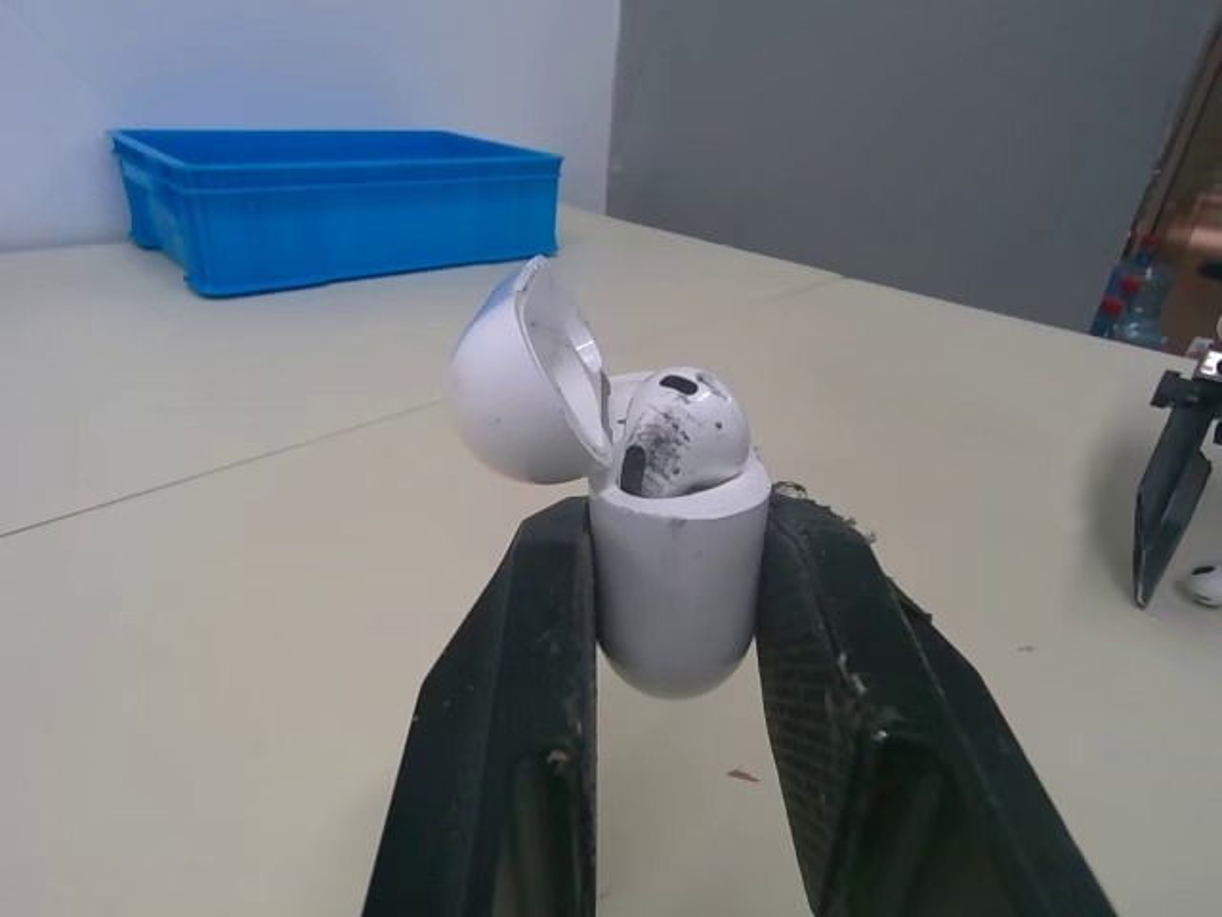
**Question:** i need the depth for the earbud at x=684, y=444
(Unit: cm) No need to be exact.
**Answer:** 8 cm

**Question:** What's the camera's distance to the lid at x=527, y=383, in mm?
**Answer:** 74 mm

